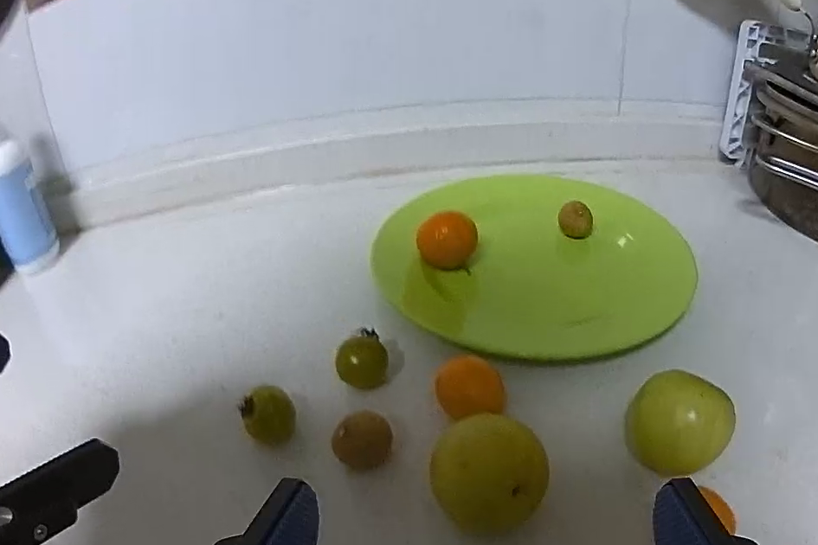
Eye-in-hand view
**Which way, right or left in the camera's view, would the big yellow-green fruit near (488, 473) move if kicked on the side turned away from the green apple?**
right

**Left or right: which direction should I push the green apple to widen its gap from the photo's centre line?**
right

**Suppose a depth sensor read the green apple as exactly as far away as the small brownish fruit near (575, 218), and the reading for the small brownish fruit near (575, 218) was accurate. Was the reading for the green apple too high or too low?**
too high

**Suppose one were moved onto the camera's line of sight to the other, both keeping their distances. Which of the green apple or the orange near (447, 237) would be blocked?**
the orange

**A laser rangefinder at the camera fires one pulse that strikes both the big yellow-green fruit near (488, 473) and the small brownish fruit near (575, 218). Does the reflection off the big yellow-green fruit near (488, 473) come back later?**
no

